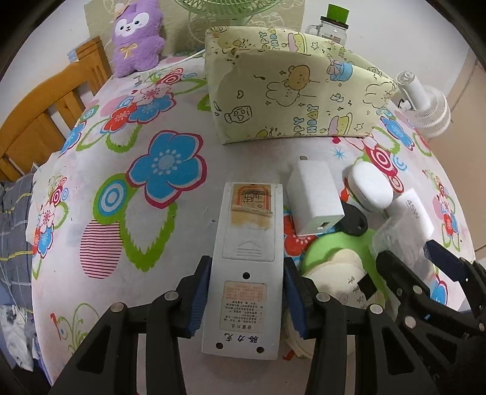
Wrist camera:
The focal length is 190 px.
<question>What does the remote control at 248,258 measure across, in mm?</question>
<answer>42 mm.</answer>
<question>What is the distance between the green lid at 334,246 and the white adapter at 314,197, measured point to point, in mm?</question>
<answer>45 mm.</answer>
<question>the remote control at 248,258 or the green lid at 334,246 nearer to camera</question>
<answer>The remote control.</answer>
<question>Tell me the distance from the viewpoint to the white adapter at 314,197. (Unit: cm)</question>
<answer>11.6 cm.</answer>
